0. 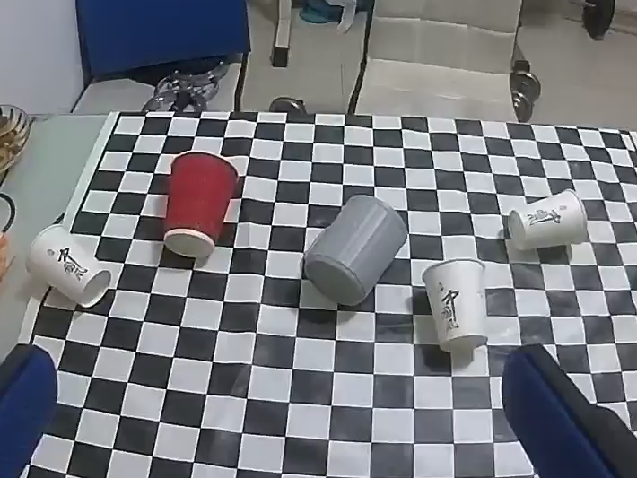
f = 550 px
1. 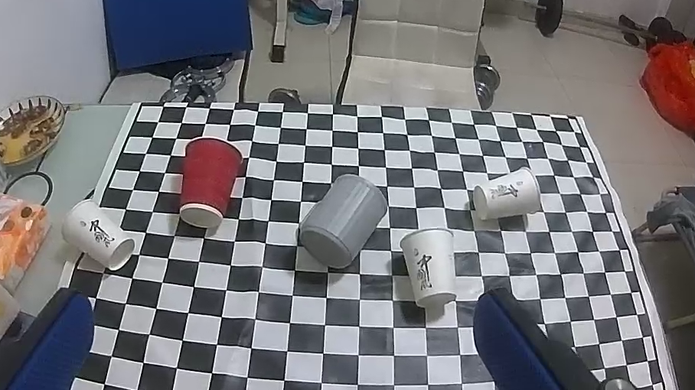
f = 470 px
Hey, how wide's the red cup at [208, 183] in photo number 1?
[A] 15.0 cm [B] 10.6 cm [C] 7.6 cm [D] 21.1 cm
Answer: C
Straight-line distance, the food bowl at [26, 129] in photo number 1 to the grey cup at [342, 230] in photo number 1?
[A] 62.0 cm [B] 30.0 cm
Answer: A
